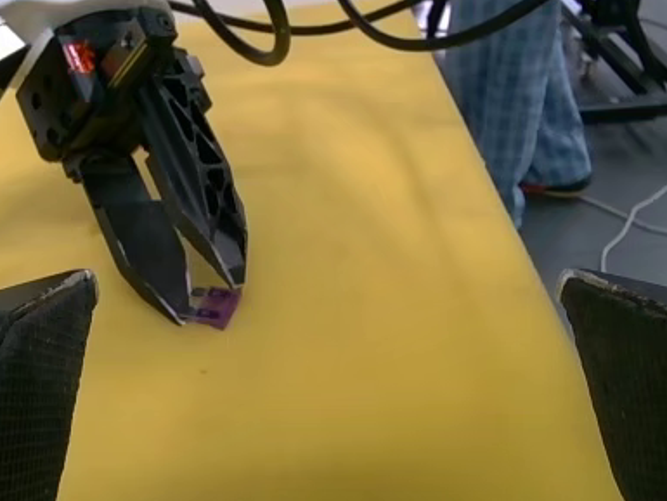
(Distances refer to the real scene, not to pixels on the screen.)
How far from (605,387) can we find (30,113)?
0.22 meters

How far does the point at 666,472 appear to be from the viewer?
0.263ft

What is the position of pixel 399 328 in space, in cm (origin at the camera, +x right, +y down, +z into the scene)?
(2.2, 2.7, 24.1)

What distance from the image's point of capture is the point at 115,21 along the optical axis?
0.23m

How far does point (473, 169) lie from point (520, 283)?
79mm

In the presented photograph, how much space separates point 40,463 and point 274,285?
0.602 ft

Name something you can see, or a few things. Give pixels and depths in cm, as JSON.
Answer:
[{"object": "purple fuse", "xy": [215, 312], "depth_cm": 24.6}]

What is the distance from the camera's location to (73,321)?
0.300 feet

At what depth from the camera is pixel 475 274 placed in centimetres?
26.2

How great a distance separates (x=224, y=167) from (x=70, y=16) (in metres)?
0.07

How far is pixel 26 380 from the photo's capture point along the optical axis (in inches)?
2.86

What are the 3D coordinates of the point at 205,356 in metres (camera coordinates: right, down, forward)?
(-0.044, 0.036, 0.232)

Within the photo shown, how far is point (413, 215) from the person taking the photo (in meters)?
0.29

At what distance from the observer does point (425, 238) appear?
11.00 inches

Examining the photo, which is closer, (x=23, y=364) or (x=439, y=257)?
(x=23, y=364)

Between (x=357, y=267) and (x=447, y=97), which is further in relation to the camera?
(x=447, y=97)

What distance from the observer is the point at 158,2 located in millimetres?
235

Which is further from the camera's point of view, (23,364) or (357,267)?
(357,267)
